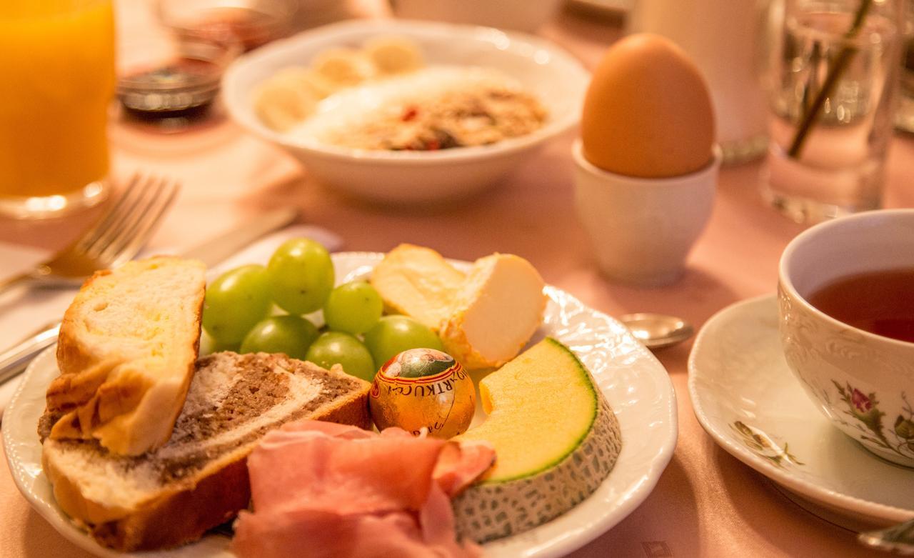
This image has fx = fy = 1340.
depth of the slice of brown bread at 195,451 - 35.4cm
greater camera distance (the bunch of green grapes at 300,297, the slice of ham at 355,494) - The bunch of green grapes
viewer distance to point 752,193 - 58.2cm
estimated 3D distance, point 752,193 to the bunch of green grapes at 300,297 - 23.7cm
